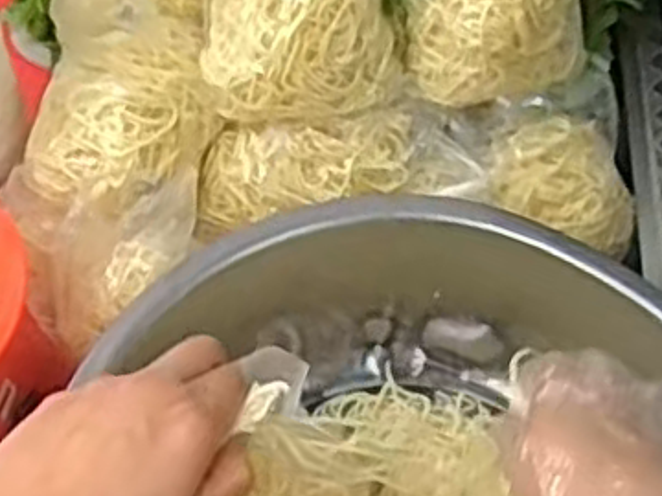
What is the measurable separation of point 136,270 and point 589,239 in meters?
0.29

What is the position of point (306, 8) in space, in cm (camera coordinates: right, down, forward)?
(-1.4, -13.6, 62.7)

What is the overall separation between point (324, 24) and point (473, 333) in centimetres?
20.7

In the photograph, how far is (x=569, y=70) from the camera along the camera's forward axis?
0.69m

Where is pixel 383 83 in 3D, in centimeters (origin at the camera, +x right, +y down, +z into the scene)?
(3.2, -9.9, 66.2)

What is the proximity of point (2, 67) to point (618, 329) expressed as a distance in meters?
0.41

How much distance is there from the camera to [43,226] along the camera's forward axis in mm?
637

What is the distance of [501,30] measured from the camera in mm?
652

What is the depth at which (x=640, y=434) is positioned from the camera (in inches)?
18.58

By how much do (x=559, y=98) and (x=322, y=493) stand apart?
12.15 inches

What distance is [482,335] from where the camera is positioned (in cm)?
67.5

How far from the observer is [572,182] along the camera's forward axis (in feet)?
2.27

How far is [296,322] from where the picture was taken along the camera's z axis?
68.4 cm

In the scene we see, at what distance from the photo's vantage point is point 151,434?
1.410 ft

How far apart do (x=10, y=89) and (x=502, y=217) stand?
0.30 m

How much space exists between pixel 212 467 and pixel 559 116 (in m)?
0.36

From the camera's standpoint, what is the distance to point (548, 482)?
46.2cm

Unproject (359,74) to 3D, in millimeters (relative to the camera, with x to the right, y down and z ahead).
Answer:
(17, -103, 651)
